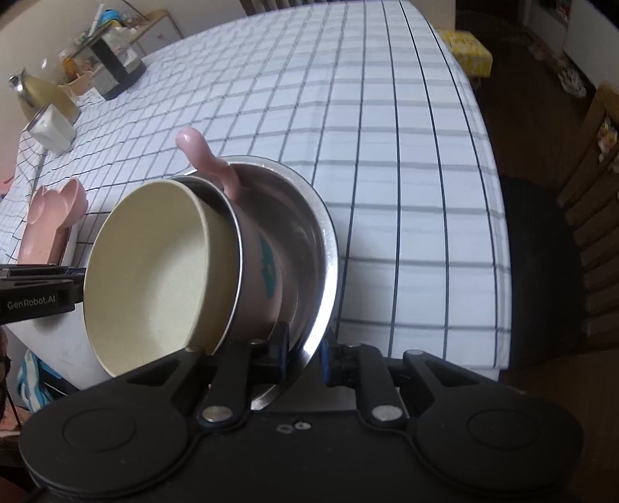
What's the depth of the surface at (359, 336) in this frame? Use cm. Just the number.
=> 19.4
Locate a steel bowl with one point. Answer "missing" if you can't see it.
=> (320, 240)
